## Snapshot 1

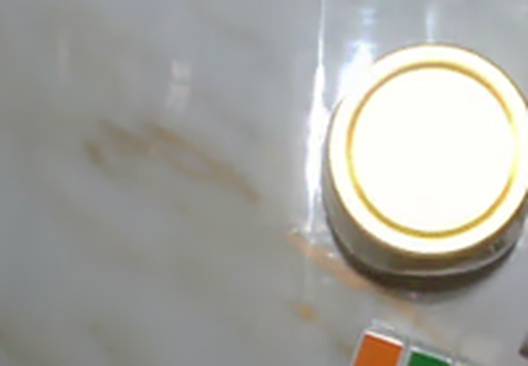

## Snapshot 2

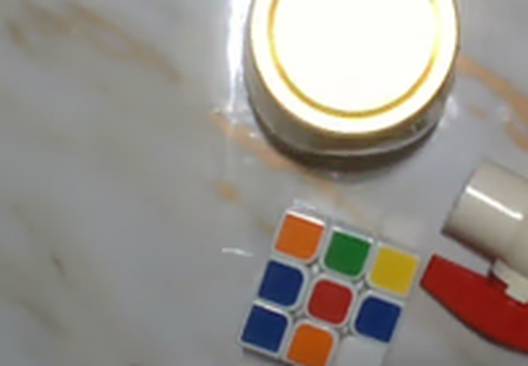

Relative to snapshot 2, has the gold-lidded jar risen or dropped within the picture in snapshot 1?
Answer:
dropped
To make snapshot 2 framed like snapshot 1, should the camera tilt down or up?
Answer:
up
